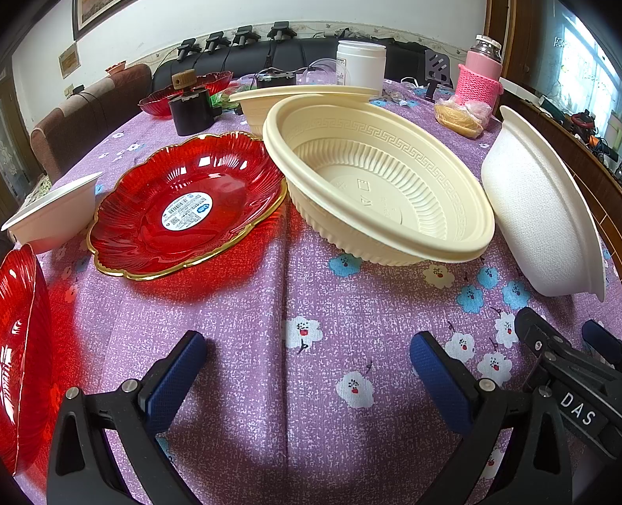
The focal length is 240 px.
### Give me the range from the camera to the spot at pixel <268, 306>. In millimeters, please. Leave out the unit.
120

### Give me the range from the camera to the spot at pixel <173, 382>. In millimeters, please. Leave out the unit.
70

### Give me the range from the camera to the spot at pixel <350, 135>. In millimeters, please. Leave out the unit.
167

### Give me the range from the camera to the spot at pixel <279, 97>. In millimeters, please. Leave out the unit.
152

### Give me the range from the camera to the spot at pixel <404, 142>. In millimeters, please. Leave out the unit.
160

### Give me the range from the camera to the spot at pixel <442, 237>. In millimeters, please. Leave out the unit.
131

